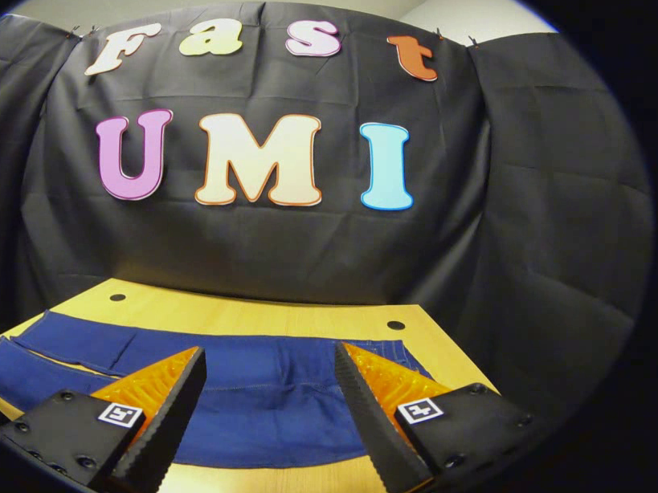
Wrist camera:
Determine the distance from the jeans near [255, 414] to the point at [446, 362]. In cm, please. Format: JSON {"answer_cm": 41.3}
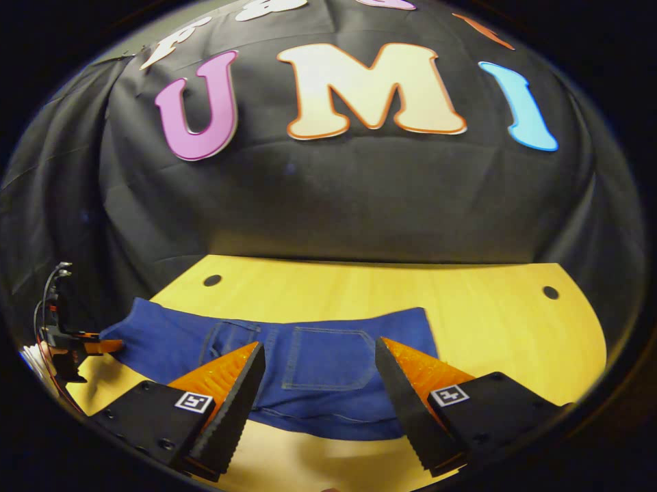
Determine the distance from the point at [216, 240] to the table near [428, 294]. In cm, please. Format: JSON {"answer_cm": 57.2}
